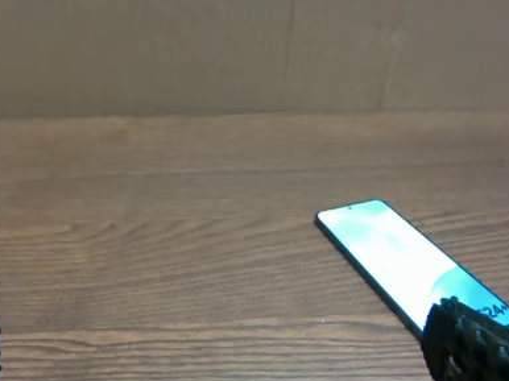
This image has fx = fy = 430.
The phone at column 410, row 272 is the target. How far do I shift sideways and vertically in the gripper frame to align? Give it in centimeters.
Aligning the claw with the phone at column 410, row 272 in the end effector's frame takes 16.3 centimeters to the right and 14.4 centimeters down.
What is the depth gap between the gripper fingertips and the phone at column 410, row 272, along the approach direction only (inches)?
The along-axis distance from the fingertips to the phone at column 410, row 272 works out to 7.7 inches.
